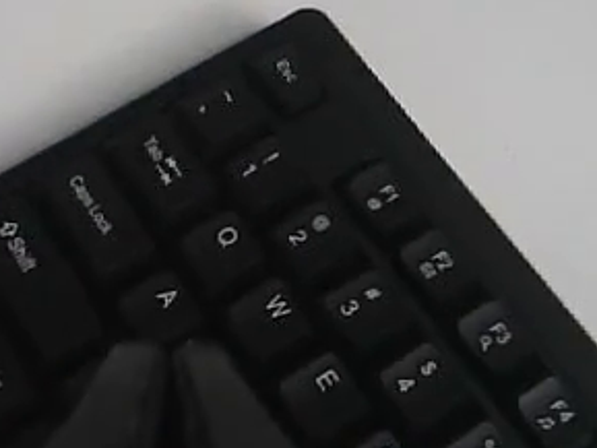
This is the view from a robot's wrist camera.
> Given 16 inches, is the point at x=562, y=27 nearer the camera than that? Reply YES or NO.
YES.
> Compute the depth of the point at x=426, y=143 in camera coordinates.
244 millimeters.
